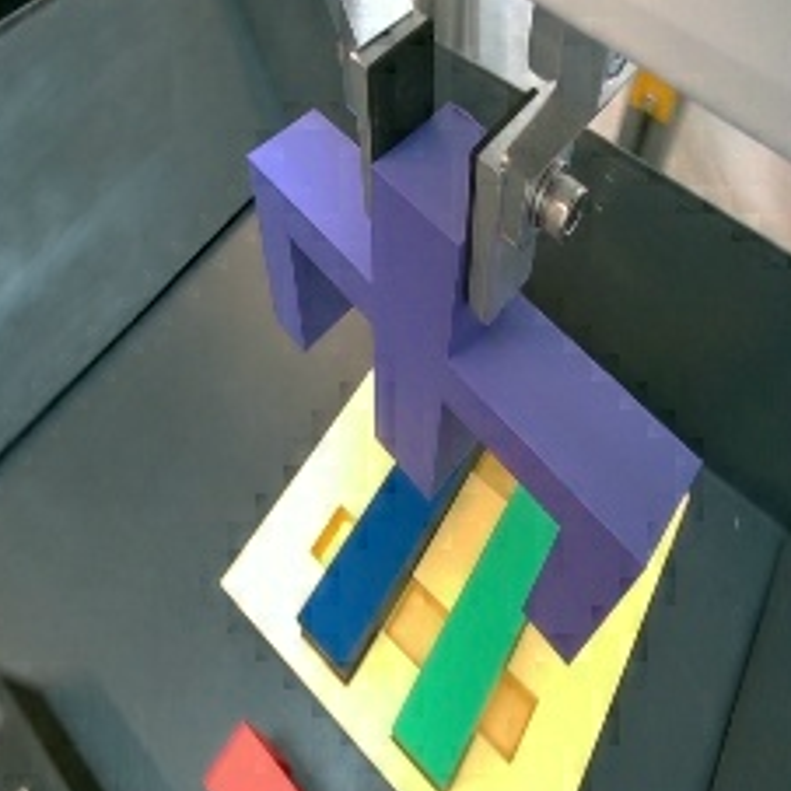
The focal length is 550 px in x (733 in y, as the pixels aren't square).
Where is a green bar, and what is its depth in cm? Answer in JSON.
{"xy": [439, 722], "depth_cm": 29.8}
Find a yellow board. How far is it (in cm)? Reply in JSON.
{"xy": [537, 736], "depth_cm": 31.8}
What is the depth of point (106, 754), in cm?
36.1
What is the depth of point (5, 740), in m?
0.358
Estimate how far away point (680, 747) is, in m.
0.363
